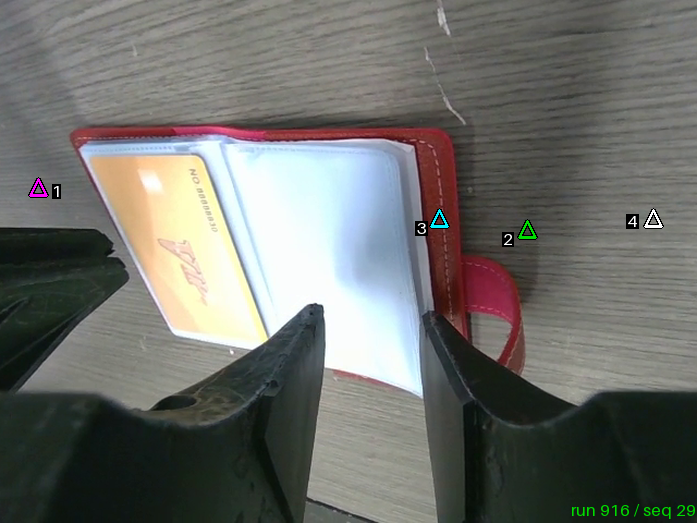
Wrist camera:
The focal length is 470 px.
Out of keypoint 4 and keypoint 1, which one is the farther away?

keypoint 1

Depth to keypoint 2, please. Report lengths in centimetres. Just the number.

12.9

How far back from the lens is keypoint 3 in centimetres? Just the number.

13.0

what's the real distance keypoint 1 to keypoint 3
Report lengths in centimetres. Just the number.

21.0

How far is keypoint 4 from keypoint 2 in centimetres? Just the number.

3.1

